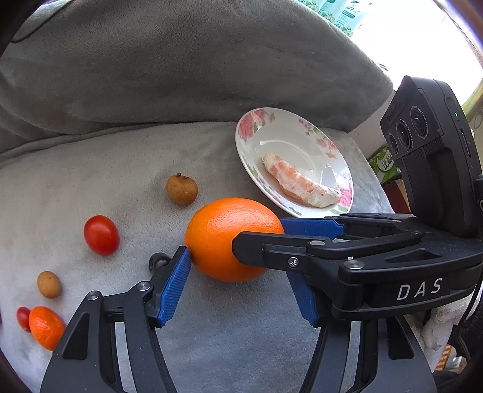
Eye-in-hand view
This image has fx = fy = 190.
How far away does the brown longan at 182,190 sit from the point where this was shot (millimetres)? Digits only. 156
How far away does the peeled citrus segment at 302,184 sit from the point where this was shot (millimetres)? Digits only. 194
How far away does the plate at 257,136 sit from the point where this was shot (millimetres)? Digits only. 229
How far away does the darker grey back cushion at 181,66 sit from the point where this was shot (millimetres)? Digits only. 141
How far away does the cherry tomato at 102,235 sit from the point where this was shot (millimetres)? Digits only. 112
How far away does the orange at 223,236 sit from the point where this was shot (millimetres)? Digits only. 113
